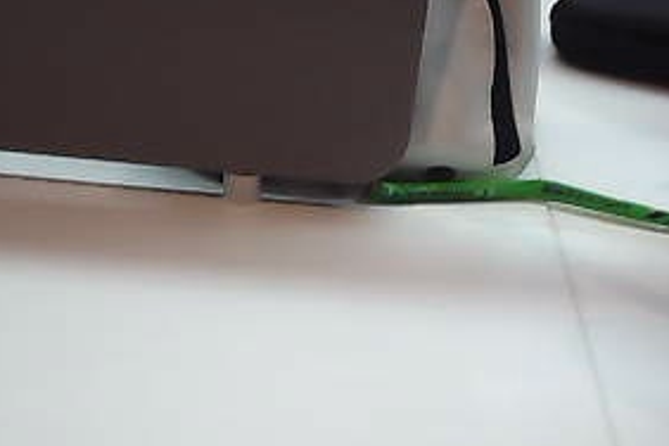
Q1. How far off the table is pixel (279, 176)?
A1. Around 2.4cm

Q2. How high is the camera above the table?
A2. Around 28.8cm

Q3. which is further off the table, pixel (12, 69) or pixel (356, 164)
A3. Pixel (12, 69)

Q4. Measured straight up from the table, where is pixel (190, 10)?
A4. Around 12.2cm

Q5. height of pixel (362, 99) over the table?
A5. Around 7.9cm

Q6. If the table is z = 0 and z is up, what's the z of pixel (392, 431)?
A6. Around 0.0cm

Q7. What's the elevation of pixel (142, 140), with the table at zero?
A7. Around 4.0cm

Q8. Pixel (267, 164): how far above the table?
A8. Around 3.2cm

